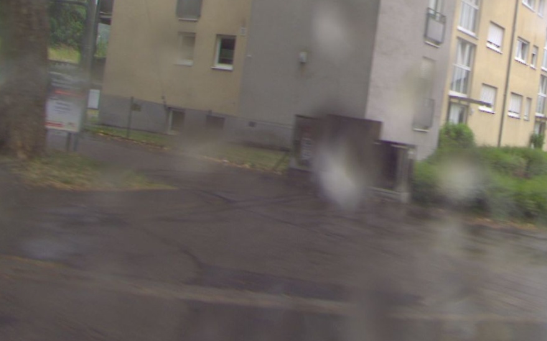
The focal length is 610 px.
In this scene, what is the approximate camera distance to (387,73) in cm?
1720

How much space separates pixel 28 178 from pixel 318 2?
452 inches

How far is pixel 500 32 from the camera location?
1045 inches

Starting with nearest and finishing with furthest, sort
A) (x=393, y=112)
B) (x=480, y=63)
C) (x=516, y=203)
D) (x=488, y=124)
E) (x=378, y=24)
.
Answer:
(x=516, y=203) → (x=378, y=24) → (x=393, y=112) → (x=480, y=63) → (x=488, y=124)

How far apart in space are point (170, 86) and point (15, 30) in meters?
15.1

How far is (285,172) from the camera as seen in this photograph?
13.6m

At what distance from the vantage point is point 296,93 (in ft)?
60.3

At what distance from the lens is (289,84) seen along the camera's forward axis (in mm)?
18551

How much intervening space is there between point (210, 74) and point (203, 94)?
29.3 inches

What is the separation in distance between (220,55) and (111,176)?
1375cm

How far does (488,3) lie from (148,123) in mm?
14669

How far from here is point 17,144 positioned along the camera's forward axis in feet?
29.1

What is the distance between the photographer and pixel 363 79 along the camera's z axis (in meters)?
16.8

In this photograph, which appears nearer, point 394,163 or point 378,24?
point 394,163

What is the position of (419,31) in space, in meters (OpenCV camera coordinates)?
(4.44, -4.10, 18.22)

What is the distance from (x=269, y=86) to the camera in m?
19.1

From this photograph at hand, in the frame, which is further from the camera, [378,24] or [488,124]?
[488,124]

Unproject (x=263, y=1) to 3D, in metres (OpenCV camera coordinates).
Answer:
(-0.30, -5.08, 19.30)

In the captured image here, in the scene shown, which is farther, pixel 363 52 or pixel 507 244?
pixel 363 52

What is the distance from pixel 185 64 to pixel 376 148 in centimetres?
1334

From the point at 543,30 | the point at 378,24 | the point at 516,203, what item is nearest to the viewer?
the point at 516,203

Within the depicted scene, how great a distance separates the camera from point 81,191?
818 cm

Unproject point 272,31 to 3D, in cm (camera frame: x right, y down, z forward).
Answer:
(-2, -412, 1902)
